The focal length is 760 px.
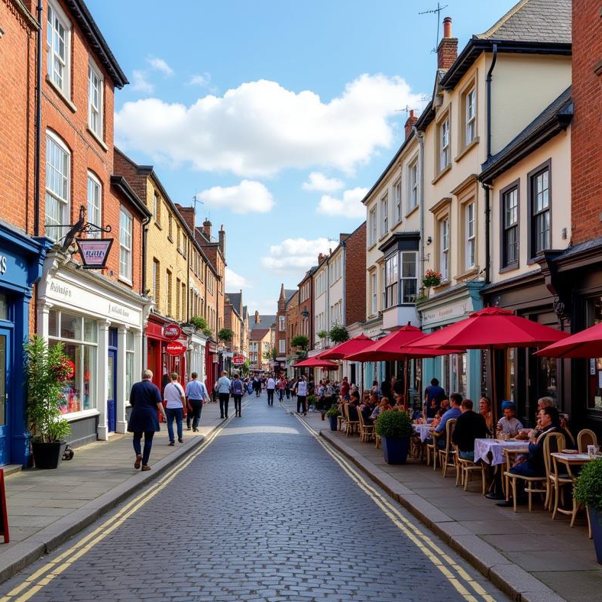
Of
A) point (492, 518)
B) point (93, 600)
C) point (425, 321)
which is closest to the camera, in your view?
point (93, 600)

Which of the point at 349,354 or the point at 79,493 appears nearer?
the point at 79,493

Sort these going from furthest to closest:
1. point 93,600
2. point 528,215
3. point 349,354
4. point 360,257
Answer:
1. point 360,257
2. point 349,354
3. point 528,215
4. point 93,600

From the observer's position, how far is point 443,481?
1232cm

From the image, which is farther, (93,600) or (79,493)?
(79,493)

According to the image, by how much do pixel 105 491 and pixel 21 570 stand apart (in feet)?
13.2

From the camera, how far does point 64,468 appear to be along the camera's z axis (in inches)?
531

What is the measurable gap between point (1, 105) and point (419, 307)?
15890 mm

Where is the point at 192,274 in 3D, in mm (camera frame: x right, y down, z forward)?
(-6065, -1477, 42371)

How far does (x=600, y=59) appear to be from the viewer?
12.4m

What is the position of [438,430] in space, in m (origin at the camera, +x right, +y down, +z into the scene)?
(2.42, 2.27, 13.44)

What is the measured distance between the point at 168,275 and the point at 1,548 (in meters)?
25.3

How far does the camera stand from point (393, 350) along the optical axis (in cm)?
1582

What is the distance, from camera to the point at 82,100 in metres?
17.7

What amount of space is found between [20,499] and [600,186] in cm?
996

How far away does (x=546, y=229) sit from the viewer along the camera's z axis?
15484mm

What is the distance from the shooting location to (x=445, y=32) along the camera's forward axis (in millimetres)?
26207

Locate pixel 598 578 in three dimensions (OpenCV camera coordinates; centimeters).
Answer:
(247, 231, 642)

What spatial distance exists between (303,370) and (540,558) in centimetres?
6788

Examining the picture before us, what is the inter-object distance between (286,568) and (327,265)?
49932 millimetres

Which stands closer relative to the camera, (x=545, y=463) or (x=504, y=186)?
(x=545, y=463)

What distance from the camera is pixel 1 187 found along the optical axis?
12.5 metres

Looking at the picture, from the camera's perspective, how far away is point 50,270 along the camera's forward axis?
1451cm
